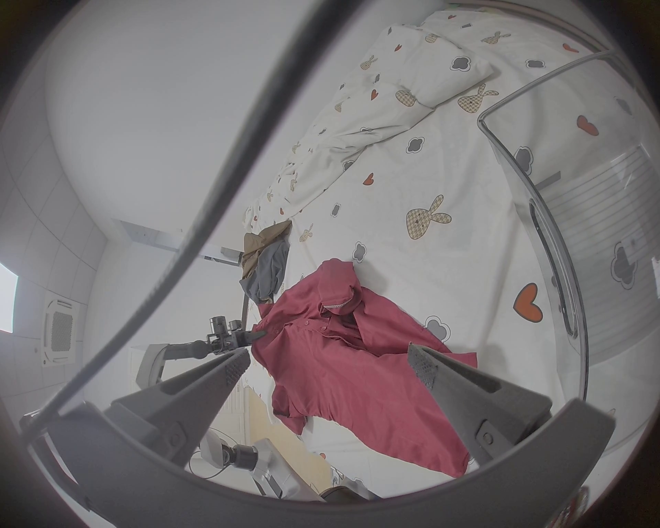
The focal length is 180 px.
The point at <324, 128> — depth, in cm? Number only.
67
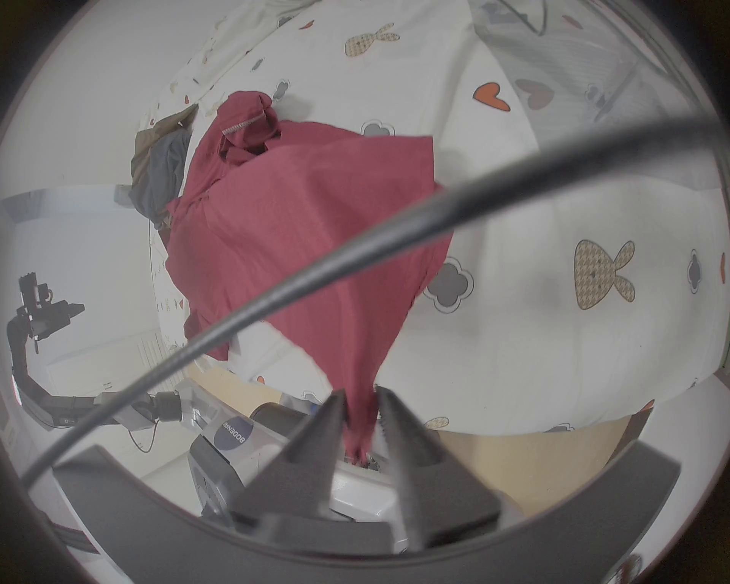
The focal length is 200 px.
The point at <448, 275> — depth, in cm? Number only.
17
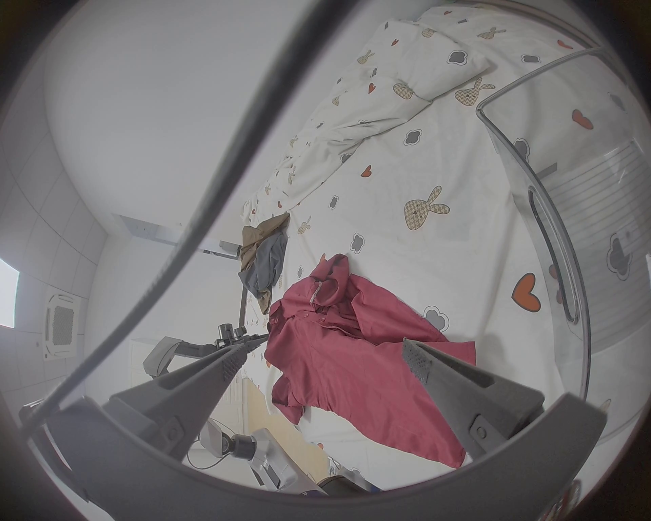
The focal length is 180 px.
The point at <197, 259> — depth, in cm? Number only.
298
